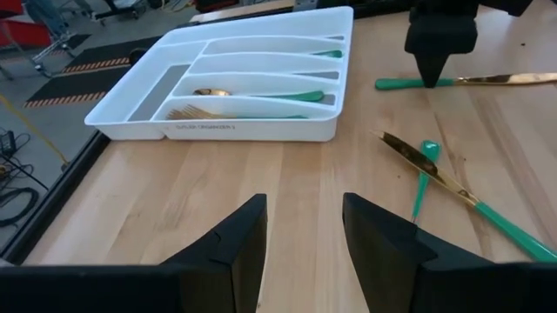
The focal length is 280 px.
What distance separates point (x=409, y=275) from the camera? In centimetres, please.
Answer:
Roughly 6.1 cm
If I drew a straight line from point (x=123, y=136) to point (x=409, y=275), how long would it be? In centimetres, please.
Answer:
Roughly 46.5 cm
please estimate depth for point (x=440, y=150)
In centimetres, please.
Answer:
Roughly 31.1 cm
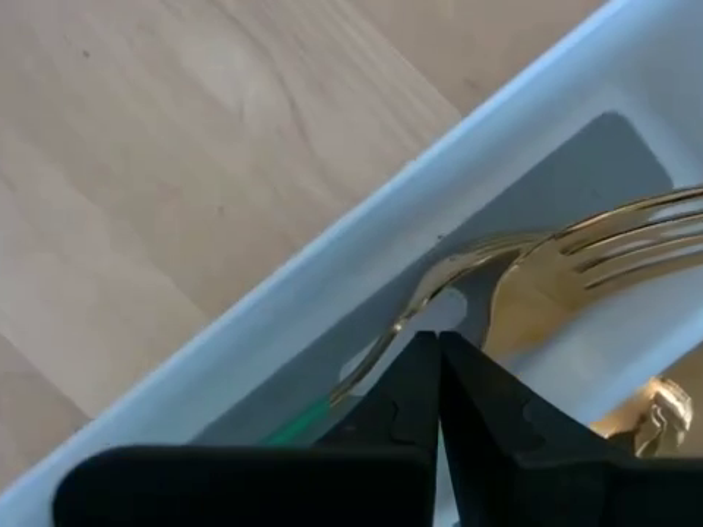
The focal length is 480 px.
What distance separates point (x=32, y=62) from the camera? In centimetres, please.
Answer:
Roughly 14.6 cm
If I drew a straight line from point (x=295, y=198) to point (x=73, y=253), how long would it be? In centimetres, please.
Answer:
Roughly 6.7 cm
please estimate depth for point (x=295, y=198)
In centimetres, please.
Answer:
Roughly 14.0 cm
